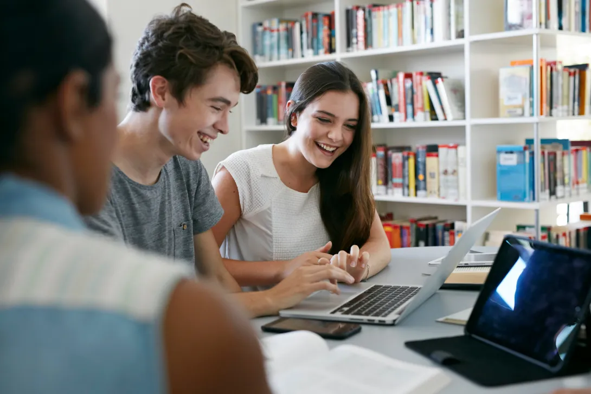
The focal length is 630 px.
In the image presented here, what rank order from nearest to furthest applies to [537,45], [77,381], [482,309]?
1. [77,381]
2. [482,309]
3. [537,45]

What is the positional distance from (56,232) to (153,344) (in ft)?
0.32

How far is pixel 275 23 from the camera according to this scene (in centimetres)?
419

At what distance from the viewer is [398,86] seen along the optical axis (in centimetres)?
358

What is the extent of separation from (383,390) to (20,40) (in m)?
0.65

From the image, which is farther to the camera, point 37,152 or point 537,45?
point 537,45

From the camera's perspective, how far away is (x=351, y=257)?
5.16 ft

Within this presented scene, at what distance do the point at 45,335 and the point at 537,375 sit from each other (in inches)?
30.6

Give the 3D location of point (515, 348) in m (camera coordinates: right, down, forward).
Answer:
(0.36, 0.25, 1.02)

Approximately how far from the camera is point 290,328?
1194 millimetres

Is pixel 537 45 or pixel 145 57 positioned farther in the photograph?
pixel 537 45

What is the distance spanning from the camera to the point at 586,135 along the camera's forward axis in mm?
3527

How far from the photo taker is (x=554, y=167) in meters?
3.15

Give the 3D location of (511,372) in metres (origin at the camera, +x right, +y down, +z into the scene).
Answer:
(0.33, 0.27, 0.94)

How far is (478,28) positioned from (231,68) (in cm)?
222

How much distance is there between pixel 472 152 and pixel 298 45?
1.45 metres

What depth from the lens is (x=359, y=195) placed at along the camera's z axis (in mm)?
2033

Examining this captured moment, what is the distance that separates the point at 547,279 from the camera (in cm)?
102

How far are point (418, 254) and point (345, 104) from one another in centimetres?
54

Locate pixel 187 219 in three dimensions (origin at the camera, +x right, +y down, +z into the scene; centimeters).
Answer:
(-28, 6, 161)

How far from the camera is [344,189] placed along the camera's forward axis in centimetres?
205

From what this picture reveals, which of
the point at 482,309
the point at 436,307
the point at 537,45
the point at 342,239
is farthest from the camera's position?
the point at 537,45

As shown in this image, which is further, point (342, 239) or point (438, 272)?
point (342, 239)
